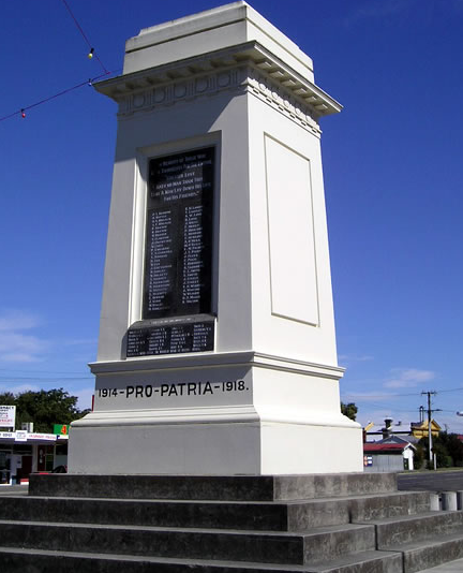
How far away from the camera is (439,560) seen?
8.15 metres

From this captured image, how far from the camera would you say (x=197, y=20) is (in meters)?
10.1

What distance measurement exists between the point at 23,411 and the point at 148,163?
56.7 meters

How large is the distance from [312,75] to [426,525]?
20.6ft

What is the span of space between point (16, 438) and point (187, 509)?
38127 millimetres

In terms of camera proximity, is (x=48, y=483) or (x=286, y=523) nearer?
(x=286, y=523)

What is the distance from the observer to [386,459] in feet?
259

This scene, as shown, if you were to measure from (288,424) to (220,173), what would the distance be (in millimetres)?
3108

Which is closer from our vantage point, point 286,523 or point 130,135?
point 286,523

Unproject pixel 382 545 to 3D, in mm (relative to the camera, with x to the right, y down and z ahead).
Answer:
(1476, 2537, 7625)

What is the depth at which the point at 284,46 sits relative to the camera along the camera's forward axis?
10569 mm

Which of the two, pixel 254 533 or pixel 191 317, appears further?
pixel 191 317

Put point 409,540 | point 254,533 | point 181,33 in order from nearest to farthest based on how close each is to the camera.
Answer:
point 254,533 < point 409,540 < point 181,33

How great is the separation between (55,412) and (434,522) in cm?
5723

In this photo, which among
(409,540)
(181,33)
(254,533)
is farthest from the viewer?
(181,33)

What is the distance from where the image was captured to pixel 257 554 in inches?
264

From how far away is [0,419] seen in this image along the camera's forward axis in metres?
47.4

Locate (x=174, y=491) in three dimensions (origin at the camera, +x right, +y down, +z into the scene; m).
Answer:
(-0.59, 2.13, 8.02)

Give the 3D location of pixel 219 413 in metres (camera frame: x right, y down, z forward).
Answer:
(-0.14, 1.39, 8.46)

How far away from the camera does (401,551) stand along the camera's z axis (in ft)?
24.4

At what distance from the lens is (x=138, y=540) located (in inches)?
288

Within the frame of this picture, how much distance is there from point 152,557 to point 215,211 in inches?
159

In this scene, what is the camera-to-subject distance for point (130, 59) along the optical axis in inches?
414
